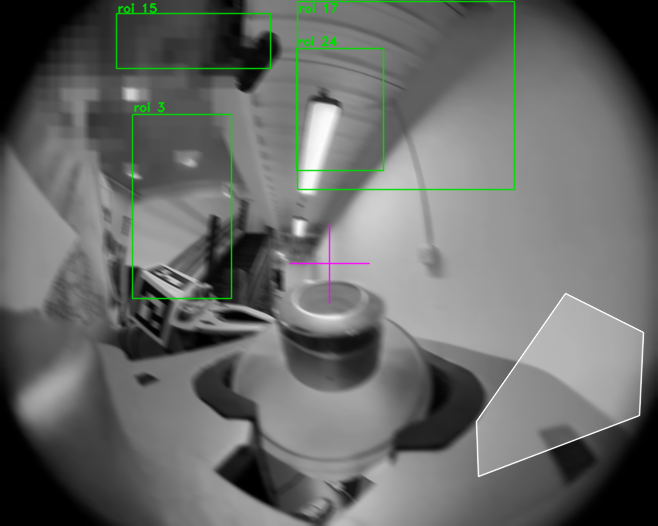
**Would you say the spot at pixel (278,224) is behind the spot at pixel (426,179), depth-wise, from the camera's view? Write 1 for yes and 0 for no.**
1

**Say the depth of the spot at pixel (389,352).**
0.08 meters

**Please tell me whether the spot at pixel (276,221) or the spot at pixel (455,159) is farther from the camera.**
the spot at pixel (276,221)

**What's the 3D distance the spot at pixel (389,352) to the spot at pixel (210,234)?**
4.39 meters

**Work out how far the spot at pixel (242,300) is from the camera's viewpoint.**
1.34 meters

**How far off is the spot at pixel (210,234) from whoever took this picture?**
3.23 meters

